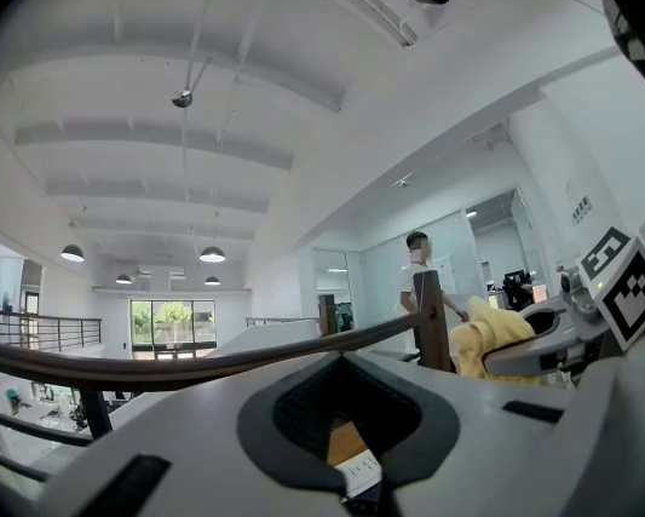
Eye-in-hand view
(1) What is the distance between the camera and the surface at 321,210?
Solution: Along the camera's viewing axis, the surface at 321,210 is 7 ft out.
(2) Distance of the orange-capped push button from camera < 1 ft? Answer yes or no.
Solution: I'd need a view that shows the orange-capped push button, and this one doesn't.
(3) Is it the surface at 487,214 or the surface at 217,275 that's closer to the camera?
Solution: Between the surface at 487,214 and the surface at 217,275, the one that comes first in depth is the surface at 487,214.
